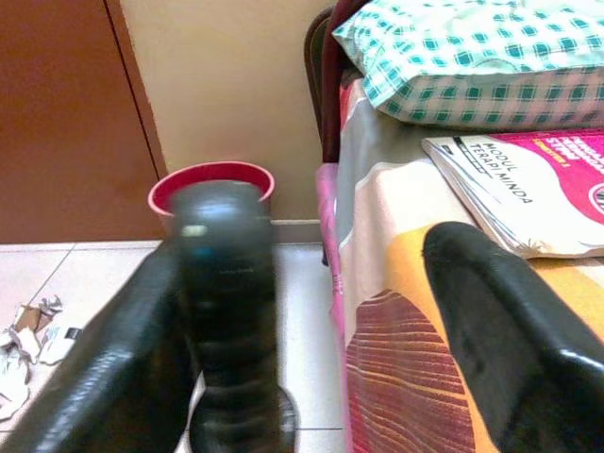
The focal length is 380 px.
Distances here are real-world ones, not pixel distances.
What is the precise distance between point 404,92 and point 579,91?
197 mm

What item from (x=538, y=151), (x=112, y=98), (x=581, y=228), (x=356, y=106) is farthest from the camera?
(x=112, y=98)

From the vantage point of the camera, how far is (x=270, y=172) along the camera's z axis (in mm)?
1079

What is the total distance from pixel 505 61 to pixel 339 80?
0.422 metres

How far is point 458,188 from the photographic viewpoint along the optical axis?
361 mm

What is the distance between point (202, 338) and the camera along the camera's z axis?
6.9 centimetres

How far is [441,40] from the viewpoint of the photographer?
42.9 centimetres

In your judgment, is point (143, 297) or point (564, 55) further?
point (564, 55)

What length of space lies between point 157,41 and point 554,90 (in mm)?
817

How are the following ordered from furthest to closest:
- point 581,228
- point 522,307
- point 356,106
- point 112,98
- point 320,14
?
point 112,98 > point 320,14 > point 356,106 > point 581,228 > point 522,307

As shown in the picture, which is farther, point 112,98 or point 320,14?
point 112,98

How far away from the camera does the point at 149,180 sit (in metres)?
1.110

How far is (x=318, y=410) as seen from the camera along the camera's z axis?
30.43 inches

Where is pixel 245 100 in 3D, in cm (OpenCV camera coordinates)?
(-14.1, -28.9, 96.1)

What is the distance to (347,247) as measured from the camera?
0.562 meters

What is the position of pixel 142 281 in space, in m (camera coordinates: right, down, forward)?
(-0.030, 0.012, 0.072)

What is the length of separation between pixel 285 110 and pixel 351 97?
331 millimetres

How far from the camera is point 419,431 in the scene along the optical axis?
0.855 feet

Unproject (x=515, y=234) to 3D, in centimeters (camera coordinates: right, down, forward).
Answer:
(16.4, 1.4, 29.6)

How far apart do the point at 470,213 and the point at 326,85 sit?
56.1 cm

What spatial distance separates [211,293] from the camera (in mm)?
65

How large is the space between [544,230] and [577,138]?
0.690 feet

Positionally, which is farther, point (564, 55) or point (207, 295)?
point (564, 55)
